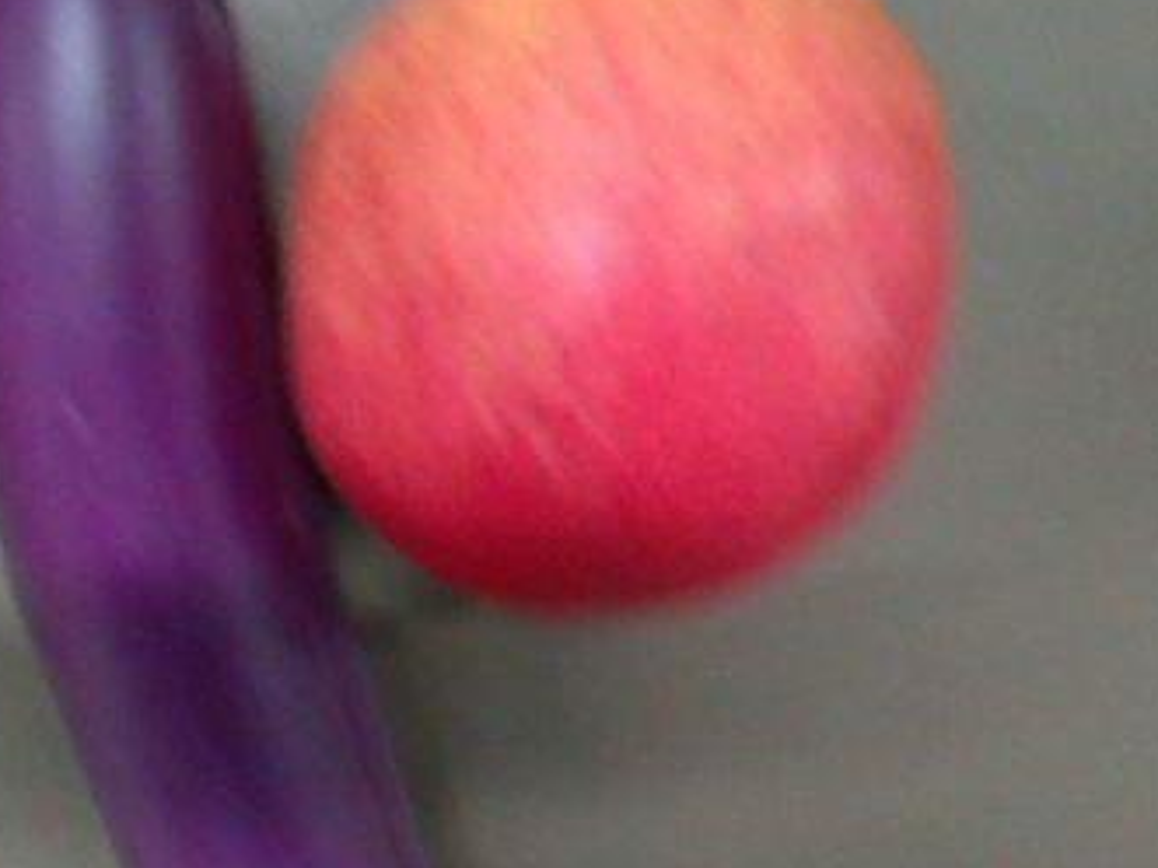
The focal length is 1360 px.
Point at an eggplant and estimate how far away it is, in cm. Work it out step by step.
Position in the image: (152, 491)
Edges: (58, 701), (349, 622)
Size in pixels = √((349 - 58)² + (701 - 622)²) = 302 px
Actual size ≈ 3.8 cm
Depth = focal length · actual size / size in pixels = 1360 · 3.8 / 302 = 17.1 cm
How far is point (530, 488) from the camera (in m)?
0.14
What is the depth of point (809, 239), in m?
0.13
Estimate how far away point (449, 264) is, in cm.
13.7
